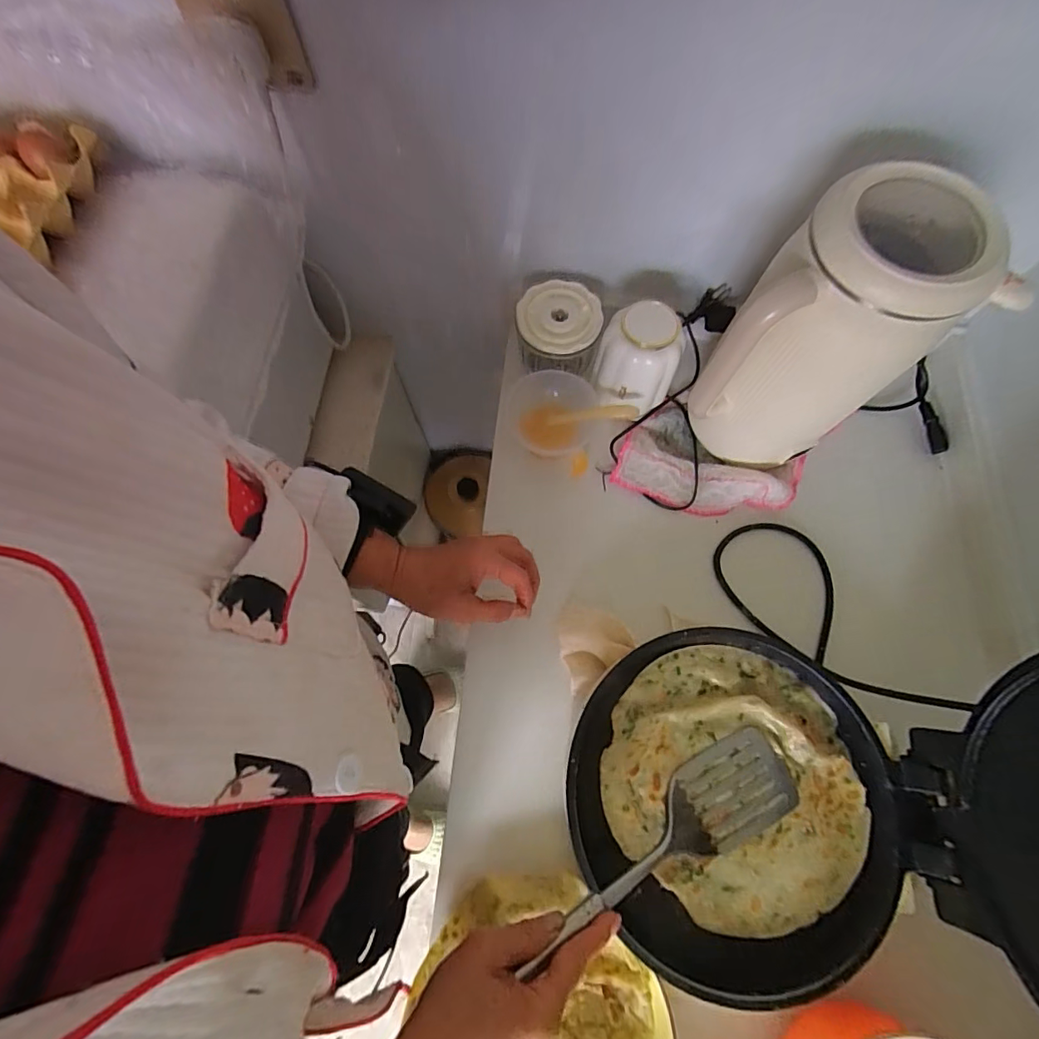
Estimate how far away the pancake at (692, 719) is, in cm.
42.6
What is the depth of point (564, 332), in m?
0.542
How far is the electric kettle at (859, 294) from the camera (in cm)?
45.3
